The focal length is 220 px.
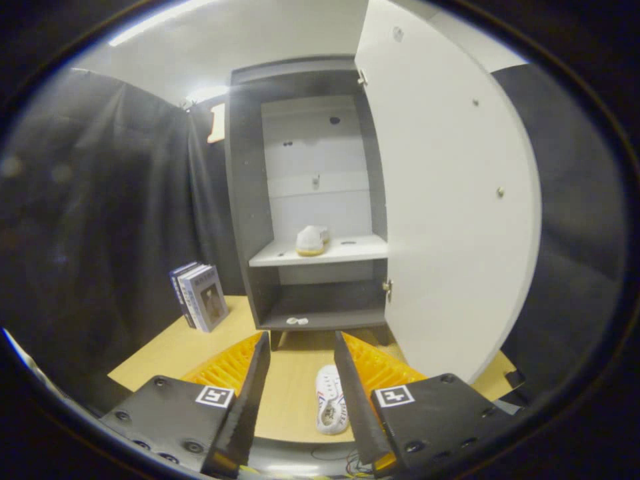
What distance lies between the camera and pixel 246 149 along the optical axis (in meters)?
0.535

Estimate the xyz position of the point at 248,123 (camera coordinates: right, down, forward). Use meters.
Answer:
(-0.210, -0.407, 0.548)

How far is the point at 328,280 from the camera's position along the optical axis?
2.568 ft

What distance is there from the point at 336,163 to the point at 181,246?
77.9 centimetres

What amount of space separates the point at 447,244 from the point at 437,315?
0.118m

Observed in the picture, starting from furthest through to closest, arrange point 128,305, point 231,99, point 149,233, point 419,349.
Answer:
1. point 149,233
2. point 128,305
3. point 231,99
4. point 419,349

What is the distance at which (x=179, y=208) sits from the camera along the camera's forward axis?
84.4 cm

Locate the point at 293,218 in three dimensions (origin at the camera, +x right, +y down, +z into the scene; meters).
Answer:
(-0.092, -0.086, 0.745)

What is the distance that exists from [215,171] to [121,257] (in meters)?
0.613

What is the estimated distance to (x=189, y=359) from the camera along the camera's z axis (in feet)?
1.644

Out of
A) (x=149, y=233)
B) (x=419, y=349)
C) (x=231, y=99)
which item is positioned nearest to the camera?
(x=419, y=349)

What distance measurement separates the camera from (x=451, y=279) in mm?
235

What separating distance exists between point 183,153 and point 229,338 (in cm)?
97.2

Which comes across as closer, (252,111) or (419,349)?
(419,349)

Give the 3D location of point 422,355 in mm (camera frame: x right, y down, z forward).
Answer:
(178, 221, 294)

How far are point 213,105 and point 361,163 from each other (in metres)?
0.919

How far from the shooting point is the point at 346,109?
0.645 metres

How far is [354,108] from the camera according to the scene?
64.2 cm

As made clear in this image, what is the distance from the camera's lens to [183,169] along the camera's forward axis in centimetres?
84.1

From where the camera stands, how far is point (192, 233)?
93.1cm

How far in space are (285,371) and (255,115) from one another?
90.6cm

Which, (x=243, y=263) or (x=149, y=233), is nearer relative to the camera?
(x=243, y=263)
